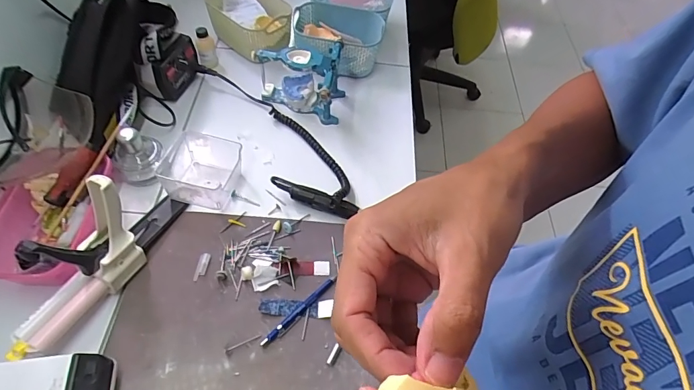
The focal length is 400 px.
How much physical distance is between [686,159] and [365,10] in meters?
0.73

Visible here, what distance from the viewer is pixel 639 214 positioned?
0.20 m

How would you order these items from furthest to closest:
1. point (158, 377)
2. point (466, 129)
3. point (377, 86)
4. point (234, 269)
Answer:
1. point (466, 129)
2. point (377, 86)
3. point (234, 269)
4. point (158, 377)

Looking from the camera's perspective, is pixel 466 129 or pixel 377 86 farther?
pixel 466 129

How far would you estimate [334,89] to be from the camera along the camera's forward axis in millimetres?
764

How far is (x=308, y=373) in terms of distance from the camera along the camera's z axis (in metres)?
0.49

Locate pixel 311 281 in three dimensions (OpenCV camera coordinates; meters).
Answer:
(-0.049, 0.120, 0.558)

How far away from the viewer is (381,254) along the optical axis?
0.609 feet

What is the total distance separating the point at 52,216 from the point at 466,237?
607 mm

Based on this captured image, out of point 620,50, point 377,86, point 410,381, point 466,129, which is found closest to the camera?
point 410,381

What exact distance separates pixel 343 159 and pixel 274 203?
0.14m

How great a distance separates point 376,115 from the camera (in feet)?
2.46

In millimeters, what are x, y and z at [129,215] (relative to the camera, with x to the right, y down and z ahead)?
(-322, 30, 599)

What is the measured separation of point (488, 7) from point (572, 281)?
4.671 feet

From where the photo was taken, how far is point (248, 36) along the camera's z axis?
76.1 cm

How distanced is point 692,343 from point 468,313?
8.9 centimetres

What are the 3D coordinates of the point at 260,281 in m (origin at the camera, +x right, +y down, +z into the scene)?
(-0.117, 0.117, 0.547)

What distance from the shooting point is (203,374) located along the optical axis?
1.574ft

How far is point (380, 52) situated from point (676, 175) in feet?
2.25

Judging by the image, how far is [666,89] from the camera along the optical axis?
267 mm

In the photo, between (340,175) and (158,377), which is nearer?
(158,377)

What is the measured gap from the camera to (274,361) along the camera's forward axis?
49.2 centimetres
